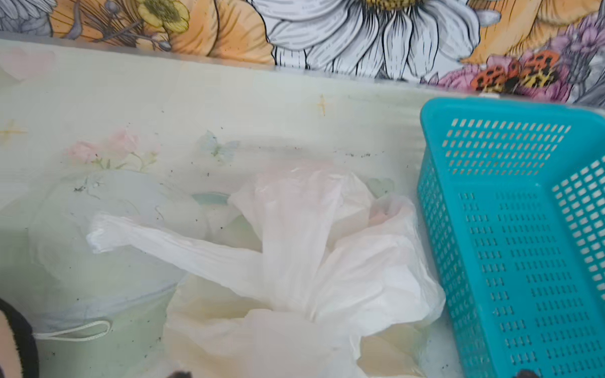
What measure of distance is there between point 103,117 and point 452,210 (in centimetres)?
38.5

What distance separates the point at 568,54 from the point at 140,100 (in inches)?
24.37

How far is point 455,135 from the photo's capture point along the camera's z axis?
368 mm

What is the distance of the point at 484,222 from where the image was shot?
0.395m

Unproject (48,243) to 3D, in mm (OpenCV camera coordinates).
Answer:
(-220, 46, 338)

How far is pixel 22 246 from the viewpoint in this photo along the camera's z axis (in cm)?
33.4

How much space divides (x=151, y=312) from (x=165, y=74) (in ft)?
0.925

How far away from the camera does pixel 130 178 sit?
0.382 m

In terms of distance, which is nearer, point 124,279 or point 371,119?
point 124,279

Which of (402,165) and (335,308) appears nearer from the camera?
(335,308)

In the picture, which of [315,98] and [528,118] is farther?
[315,98]

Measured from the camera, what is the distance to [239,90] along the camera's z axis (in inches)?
18.49

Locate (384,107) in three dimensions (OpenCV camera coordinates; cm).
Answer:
(12.4, -11.3, 49.2)

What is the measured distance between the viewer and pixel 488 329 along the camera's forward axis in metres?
0.233

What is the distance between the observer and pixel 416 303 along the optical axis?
0.210 meters

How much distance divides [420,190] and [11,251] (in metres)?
0.396

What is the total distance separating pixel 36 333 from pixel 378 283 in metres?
0.276

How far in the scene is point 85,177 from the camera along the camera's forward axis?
0.376 metres

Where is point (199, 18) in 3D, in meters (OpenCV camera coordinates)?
(-0.123, -0.200, 0.459)

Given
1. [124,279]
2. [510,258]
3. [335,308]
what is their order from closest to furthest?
1. [335,308]
2. [124,279]
3. [510,258]

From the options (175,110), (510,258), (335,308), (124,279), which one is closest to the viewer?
(335,308)

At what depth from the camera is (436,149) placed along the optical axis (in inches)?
12.80

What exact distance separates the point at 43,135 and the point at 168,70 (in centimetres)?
15.0
